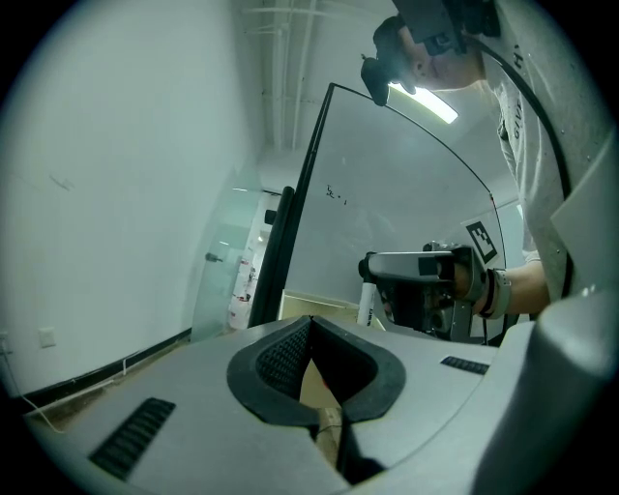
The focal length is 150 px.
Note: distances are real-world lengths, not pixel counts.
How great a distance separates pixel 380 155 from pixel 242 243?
224.9cm

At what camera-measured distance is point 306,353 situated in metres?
0.093

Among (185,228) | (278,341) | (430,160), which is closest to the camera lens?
(278,341)

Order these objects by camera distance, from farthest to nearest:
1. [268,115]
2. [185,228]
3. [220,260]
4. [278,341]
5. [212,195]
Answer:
1. [268,115]
2. [220,260]
3. [212,195]
4. [185,228]
5. [278,341]

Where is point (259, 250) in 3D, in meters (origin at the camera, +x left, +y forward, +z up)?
(0.895, 2.469, -0.078)

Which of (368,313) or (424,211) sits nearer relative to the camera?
(368,313)

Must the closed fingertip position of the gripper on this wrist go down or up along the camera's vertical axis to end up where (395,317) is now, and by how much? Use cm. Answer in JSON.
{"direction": "down", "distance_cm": 5.5}

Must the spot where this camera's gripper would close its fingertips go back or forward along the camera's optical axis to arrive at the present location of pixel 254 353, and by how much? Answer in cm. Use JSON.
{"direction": "back", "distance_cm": 5.1}

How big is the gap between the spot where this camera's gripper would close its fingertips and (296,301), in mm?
66

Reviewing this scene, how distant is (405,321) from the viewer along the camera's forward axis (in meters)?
0.186

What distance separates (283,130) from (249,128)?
83.4 centimetres

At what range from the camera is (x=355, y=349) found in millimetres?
65

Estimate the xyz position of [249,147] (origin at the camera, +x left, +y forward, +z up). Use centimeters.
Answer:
(97.3, 194.1, 156.1)

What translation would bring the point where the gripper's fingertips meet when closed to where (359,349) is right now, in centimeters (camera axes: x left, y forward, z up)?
(-1.6, -4.7, 0.1)

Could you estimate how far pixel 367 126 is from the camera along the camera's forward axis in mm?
364

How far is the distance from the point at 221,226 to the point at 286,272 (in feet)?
5.912

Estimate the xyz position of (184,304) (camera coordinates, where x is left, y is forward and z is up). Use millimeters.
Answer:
(1278, 1145, -583)

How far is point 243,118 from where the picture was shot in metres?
1.548

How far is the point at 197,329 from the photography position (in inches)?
50.57

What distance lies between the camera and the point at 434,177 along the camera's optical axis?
391mm

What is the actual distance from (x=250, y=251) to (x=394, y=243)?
238.5 cm

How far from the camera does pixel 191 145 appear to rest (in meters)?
0.924

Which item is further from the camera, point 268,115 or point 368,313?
point 268,115

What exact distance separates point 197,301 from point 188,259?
1.598ft

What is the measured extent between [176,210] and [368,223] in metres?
1.470

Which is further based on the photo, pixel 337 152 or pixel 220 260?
pixel 220 260

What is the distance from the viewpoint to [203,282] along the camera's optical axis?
1.411 metres
